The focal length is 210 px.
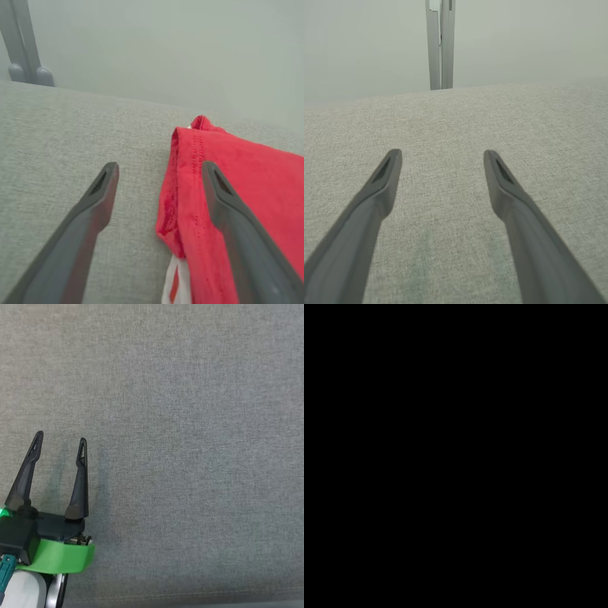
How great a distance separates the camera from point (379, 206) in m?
0.077

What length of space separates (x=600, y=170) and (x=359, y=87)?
2.076 feet

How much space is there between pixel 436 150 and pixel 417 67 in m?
0.492

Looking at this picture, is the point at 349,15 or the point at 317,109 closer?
the point at 317,109

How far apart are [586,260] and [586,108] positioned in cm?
23.1

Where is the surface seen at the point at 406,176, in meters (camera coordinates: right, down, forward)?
(-0.046, 0.022, 0.186)

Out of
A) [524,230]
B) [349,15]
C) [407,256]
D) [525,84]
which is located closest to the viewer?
[524,230]

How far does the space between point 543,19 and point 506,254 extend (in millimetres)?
723

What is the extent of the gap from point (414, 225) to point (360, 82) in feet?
1.917

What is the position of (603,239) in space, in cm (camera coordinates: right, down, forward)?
(10.4, 6.1, 15.3)

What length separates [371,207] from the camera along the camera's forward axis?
71 mm

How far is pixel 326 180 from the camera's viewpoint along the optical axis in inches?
7.06

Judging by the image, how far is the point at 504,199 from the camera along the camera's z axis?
0.087 metres

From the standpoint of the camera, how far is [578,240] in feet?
0.497

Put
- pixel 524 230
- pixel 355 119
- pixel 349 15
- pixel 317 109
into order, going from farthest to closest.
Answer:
1. pixel 349 15
2. pixel 317 109
3. pixel 355 119
4. pixel 524 230

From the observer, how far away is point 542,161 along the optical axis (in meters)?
0.209

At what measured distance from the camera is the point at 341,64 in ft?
1.813

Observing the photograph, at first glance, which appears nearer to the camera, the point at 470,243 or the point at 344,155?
the point at 470,243

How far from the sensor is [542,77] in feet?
2.495

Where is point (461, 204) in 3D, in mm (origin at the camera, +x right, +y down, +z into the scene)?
(4, 42, 167)

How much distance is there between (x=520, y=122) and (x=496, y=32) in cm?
48.4

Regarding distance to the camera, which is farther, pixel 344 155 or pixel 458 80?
pixel 458 80

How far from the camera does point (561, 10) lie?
633 mm
